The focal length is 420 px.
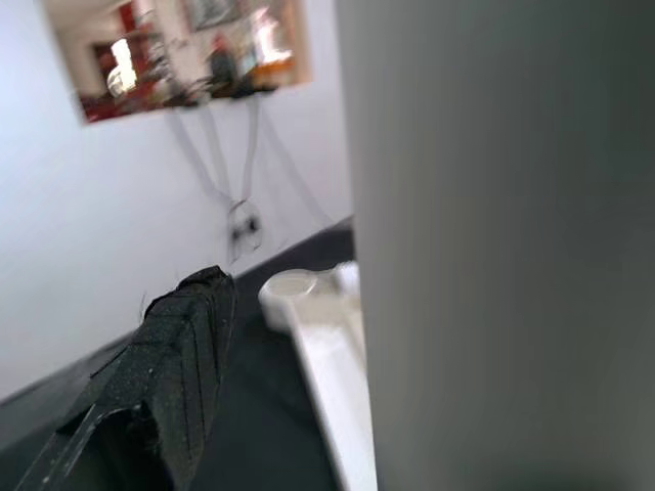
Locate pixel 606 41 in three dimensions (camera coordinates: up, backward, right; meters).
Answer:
(0.033, -0.068, 0.046)

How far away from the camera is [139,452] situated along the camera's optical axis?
0.063m

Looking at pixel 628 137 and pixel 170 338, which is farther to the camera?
pixel 628 137

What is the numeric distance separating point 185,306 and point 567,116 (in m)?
0.090

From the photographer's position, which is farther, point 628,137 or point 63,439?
point 628,137

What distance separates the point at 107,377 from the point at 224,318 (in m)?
0.034

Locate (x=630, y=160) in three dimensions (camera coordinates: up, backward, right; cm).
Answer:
(2.0, -10.2, 7.5)

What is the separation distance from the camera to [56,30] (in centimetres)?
91.5

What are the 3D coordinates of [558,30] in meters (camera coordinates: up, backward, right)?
(0.037, -0.071, 0.040)

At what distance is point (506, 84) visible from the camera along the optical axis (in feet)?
0.258

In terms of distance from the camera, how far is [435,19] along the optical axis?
8.2 centimetres

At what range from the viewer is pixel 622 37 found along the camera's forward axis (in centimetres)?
6.7

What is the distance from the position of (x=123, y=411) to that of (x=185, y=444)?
0.017 meters

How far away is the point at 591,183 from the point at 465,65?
0.172 feet

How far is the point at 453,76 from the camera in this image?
0.083 meters

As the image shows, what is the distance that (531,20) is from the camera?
0.239ft

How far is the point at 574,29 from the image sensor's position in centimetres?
7.0

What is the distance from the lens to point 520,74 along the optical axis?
0.251 ft

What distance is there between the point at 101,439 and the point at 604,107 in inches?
3.86

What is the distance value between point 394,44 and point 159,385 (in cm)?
8.2
